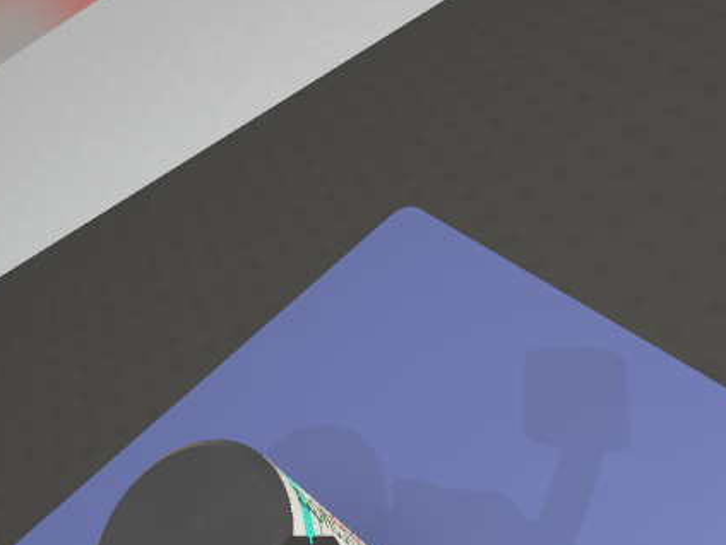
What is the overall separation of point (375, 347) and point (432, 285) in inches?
1.93

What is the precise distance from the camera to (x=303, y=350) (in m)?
0.358

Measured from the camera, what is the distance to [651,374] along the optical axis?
11.08 inches

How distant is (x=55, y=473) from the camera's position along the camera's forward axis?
36.6cm

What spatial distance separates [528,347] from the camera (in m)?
0.310

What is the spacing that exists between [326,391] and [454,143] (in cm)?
19.7

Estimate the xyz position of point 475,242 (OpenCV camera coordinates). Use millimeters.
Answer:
(65, -17, 365)

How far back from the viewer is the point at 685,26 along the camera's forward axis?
418 mm

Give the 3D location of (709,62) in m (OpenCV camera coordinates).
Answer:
(0.204, -0.123, 0.391)

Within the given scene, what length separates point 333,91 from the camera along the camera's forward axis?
0.524 m

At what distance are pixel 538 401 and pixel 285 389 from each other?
5.41 inches

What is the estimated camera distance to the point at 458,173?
16.04 inches

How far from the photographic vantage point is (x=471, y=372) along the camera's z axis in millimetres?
312

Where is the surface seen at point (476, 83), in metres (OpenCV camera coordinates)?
(0.081, -0.136, 0.460)

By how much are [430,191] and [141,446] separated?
0.243m

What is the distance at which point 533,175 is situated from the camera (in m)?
0.383
